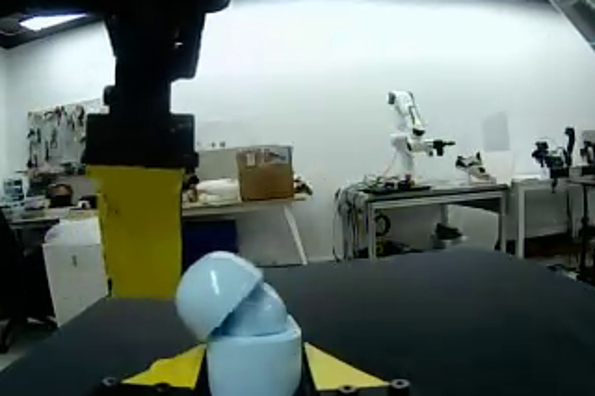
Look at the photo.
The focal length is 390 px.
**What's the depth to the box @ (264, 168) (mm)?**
About 2528 mm from the camera.

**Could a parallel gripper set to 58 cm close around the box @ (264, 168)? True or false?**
True

